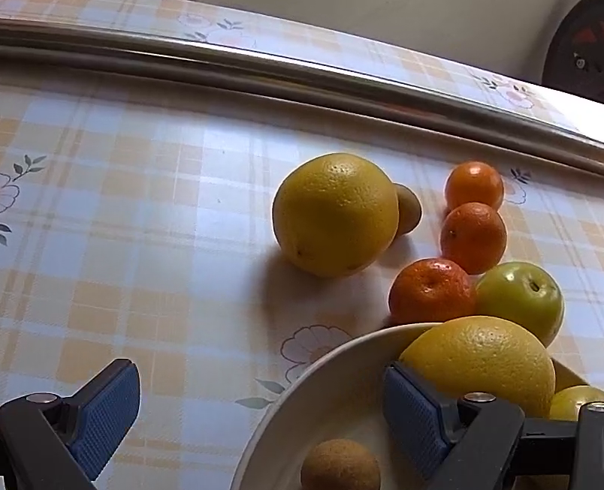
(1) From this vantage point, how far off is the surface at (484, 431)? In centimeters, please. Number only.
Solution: 9.2
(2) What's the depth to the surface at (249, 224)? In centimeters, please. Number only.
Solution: 27.8
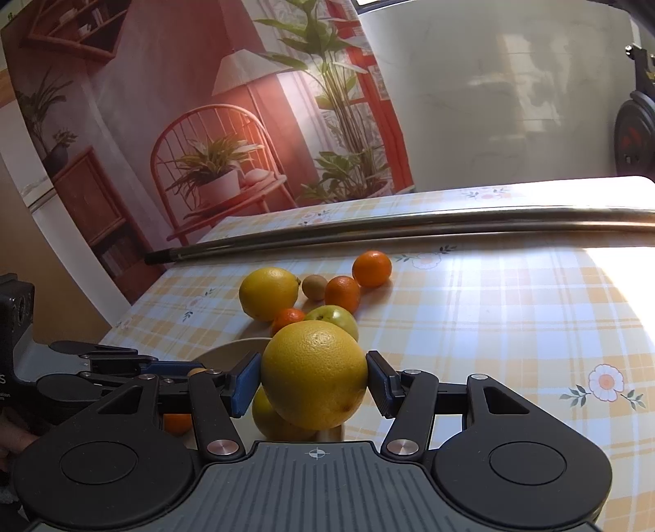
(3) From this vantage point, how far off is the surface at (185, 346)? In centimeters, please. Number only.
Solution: 35.0
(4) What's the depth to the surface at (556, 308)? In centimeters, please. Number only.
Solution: 19.0
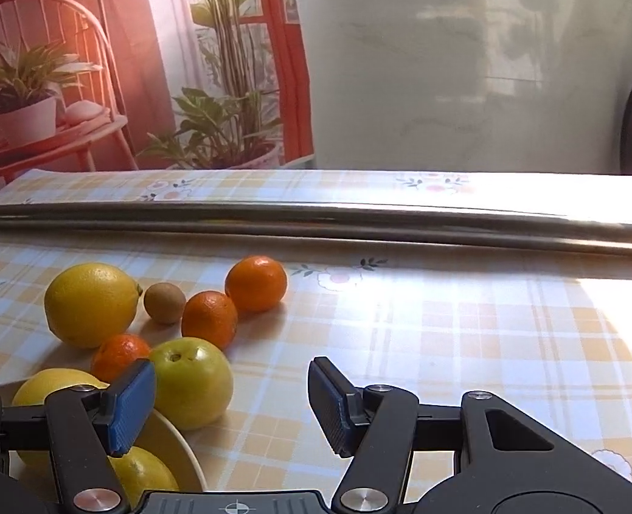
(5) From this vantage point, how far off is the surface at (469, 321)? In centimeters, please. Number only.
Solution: 27.3
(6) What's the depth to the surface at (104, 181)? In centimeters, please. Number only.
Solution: 51.4
